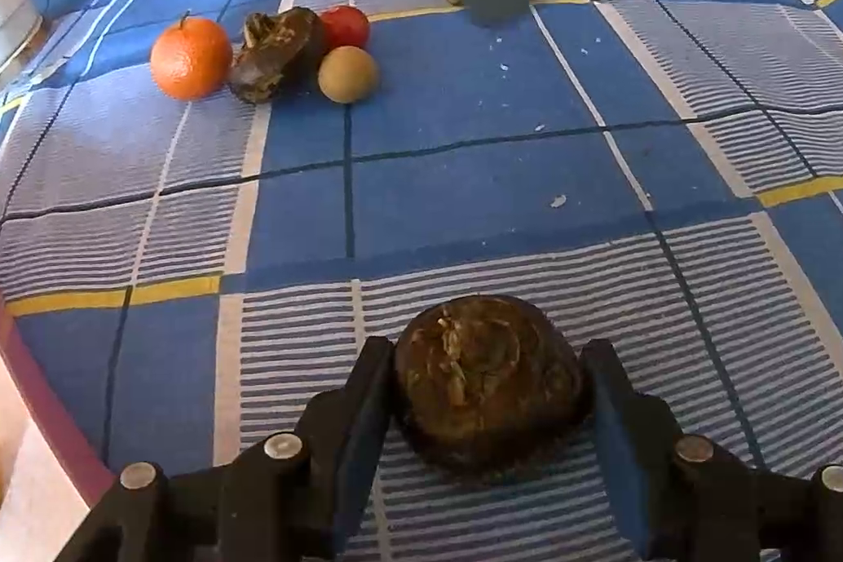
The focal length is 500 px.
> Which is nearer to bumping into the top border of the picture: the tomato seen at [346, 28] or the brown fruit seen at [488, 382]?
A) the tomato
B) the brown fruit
A) the tomato
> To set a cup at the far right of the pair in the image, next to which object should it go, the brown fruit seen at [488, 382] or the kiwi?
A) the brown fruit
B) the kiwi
A) the brown fruit
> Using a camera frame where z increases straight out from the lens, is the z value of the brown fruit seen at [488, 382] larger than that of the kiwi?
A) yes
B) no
B) no
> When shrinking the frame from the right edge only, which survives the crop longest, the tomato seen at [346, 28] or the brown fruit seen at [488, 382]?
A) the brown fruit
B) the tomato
B) the tomato
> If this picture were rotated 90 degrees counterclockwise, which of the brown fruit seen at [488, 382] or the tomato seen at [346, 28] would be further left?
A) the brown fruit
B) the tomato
B) the tomato
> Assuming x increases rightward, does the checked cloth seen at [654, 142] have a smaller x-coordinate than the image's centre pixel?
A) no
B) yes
A) no
